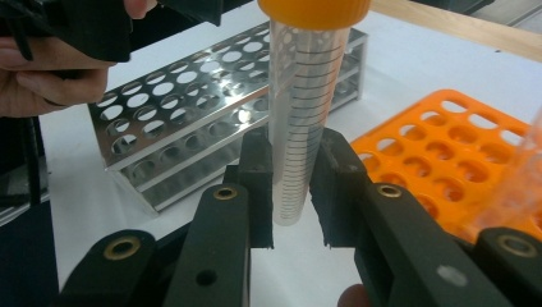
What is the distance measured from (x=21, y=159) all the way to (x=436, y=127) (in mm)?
1640

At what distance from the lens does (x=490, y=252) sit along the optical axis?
5.8cm

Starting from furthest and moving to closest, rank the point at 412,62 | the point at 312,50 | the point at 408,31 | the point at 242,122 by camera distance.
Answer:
1. the point at 408,31
2. the point at 412,62
3. the point at 242,122
4. the point at 312,50

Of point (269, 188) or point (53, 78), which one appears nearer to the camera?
point (269, 188)

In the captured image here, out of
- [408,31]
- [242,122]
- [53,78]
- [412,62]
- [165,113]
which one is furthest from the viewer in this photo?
[408,31]

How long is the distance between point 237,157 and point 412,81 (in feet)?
0.706

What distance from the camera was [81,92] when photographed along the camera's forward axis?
0.619 ft

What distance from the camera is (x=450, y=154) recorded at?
0.185 meters

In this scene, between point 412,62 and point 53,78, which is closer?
point 53,78

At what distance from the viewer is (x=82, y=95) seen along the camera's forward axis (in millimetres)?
191

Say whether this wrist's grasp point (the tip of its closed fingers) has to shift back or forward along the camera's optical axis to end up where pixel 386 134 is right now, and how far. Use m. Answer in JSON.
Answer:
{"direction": "forward", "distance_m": 0.089}

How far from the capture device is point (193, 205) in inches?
9.71

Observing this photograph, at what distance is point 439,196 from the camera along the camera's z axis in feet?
0.543

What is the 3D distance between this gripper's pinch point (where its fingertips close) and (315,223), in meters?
0.119

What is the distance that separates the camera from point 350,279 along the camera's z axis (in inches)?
7.38

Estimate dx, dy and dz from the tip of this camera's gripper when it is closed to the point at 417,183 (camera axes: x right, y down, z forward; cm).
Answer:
(8.2, 1.2, 6.0)

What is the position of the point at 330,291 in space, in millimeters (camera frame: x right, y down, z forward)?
(40, 92, 185)

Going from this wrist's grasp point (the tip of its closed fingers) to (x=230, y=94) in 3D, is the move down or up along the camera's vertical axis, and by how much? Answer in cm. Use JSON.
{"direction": "up", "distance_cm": 5.4}

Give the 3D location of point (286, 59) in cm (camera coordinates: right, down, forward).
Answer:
(0.4, -2.2, 6.4)

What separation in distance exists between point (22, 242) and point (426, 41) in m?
0.529

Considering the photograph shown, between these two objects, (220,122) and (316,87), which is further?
(220,122)

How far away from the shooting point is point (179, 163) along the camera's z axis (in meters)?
0.224

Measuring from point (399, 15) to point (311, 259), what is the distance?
1.410 feet

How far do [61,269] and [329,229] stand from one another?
0.246 metres

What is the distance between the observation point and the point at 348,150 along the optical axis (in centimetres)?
8.8

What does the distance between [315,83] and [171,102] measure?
0.614 feet

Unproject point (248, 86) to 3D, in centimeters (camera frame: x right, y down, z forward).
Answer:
(-1.8, -5.5, 22.7)
